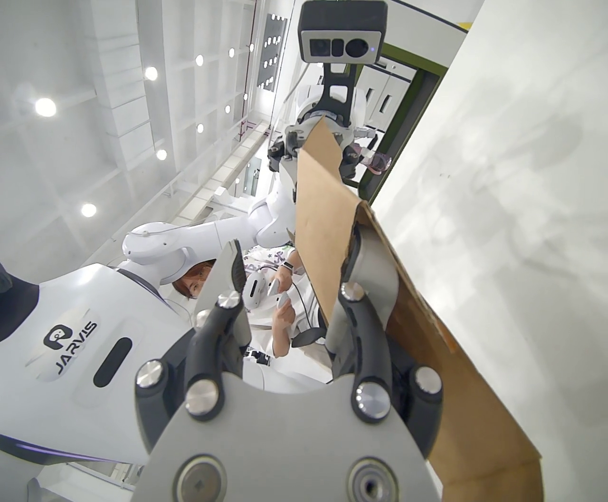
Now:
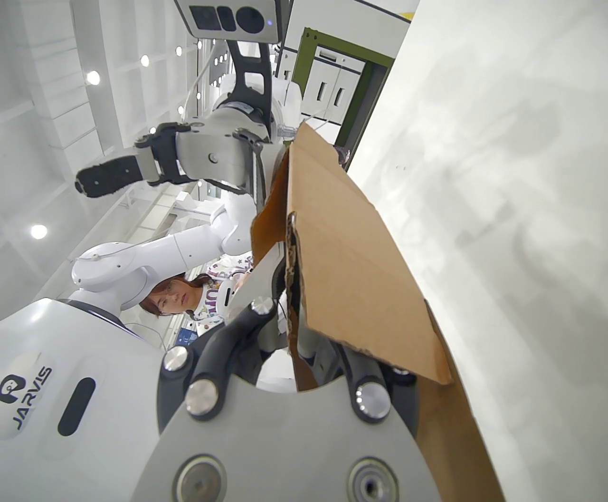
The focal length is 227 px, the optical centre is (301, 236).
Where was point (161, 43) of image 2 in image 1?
[216, 44]
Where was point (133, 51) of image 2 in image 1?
[190, 50]
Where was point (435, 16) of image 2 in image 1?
[492, 28]
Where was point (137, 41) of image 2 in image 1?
[194, 40]
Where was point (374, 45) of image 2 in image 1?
[427, 53]
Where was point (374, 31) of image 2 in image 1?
[426, 40]
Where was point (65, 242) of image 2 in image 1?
[111, 221]
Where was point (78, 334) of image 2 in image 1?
[123, 298]
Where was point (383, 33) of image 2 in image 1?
[435, 42]
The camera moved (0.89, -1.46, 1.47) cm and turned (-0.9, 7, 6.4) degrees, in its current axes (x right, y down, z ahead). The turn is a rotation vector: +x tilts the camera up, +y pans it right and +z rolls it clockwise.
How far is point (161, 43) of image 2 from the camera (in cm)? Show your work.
Same point in image 1: (216, 44)
Lens distortion: too large to triangulate
Depth: about 435.7 cm
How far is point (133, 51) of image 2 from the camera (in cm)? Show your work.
Same point in image 1: (190, 50)
Lens distortion: too large to triangulate
Depth: about 382.6 cm
